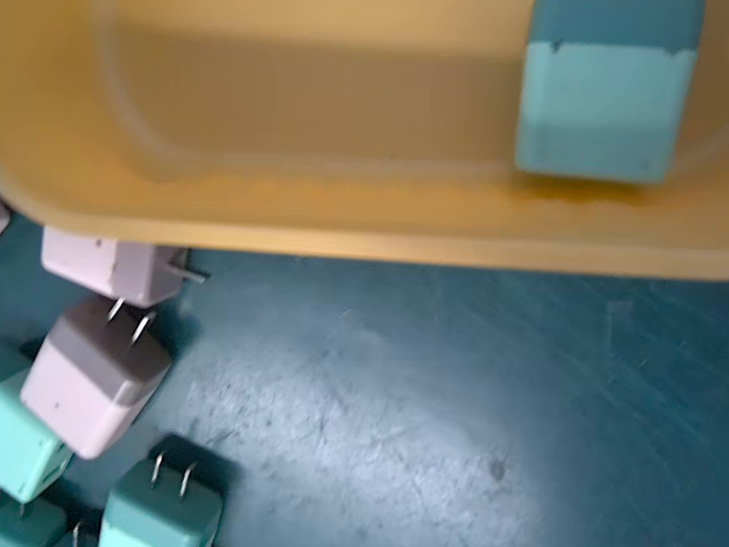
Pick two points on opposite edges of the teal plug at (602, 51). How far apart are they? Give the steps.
Actual size ≈ 4.0 cm
Edges: (529, 40), (693, 66)
Apparent size = √((693 - 529)² + (66 - 40)²) = 166 px
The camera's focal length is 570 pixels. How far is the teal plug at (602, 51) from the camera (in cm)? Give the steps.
Distance from the camera = focal length · actual size / apparent size = 570 · 4.0 / 166 = 13.7 cm
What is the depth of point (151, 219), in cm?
14.7
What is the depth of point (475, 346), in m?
0.200
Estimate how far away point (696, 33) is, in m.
0.141
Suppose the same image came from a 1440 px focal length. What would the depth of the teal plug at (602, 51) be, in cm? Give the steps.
Distance from the camera = focal length · actual size / apparent size = 1440 · 4.0 / 166 = 34.7 cm
